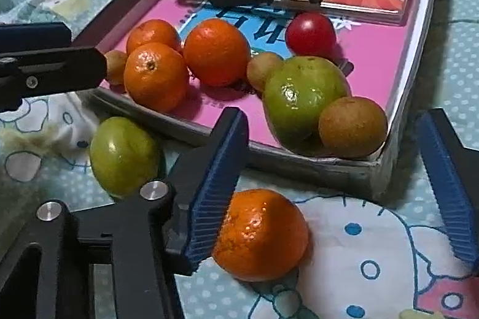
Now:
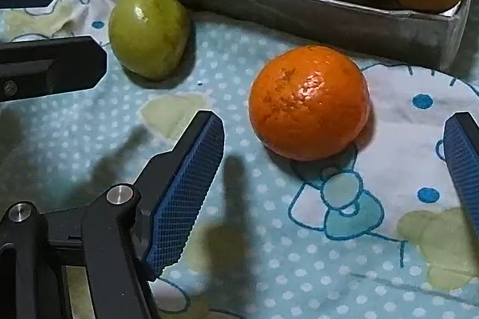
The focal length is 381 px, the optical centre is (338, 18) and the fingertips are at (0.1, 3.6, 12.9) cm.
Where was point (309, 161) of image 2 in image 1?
[259, 281]
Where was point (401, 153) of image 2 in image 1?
[334, 274]
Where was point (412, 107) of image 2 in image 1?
[344, 234]
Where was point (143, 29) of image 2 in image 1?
[117, 164]
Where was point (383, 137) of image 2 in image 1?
[320, 259]
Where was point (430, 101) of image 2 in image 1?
[359, 229]
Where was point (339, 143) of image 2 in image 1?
[283, 267]
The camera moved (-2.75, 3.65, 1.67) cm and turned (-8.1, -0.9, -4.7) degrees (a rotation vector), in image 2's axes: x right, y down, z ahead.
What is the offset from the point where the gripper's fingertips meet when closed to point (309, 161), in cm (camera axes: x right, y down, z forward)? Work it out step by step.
Same point in image 1: (259, 281)
Lens distortion: too large to triangulate
Depth by eye ≈ 11.8 cm
Right of the camera ≈ -0.9 cm
Down from the camera ≈ 4.7 cm
Offset = (right, down, depth) - fingertips = (-0.9, 4.7, 11.8) - (0.1, 3.6, 12.9) = (-1.0, 1.1, -1.1) cm
Between the fingers? yes
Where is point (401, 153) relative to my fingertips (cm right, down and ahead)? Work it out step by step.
Same point in image 1: (334, 274)
Lens distortion: too large to triangulate
Depth by eye ≈ 11.9 cm
Right of the camera ≈ 2.1 cm
Down from the camera ≈ 4.5 cm
Offset = (right, down, depth) - fingertips = (2.1, 4.5, 11.9) - (0.1, 3.6, 12.9) = (2.0, 0.9, -1.0) cm
Between the fingers? yes
